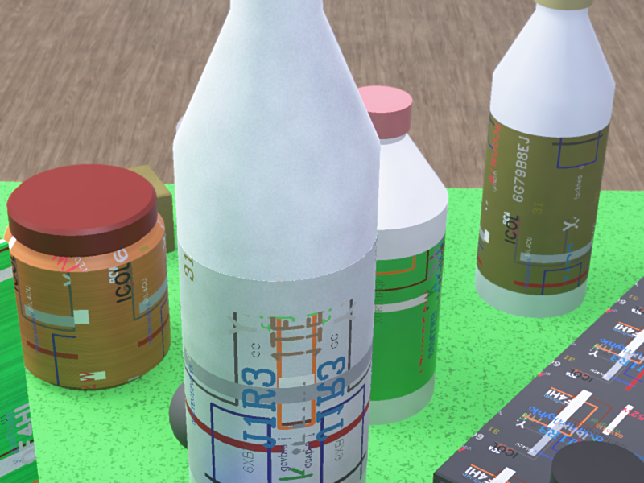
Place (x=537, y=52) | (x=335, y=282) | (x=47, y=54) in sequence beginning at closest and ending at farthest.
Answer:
(x=335, y=282)
(x=537, y=52)
(x=47, y=54)

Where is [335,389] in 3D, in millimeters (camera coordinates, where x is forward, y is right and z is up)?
(480, 5, -56)

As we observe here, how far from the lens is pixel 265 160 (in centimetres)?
42.7

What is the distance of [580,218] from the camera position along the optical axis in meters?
0.674

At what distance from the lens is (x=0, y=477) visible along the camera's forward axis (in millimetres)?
481

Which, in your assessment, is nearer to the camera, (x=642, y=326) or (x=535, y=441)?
(x=535, y=441)

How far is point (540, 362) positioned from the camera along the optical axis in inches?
26.12

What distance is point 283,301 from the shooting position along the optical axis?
1.479 feet

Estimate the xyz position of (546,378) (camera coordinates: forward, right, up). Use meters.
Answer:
(0.555, 0.099, -0.061)

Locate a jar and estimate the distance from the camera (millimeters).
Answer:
(89, 275), 596 millimeters

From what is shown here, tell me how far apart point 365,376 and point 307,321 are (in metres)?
0.050

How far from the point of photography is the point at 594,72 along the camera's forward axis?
640 mm

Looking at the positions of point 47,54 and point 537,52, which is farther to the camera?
point 47,54

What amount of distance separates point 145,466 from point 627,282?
311mm

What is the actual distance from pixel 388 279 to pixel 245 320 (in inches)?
5.17

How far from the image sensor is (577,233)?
2.226ft

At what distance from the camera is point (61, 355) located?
61.9 centimetres
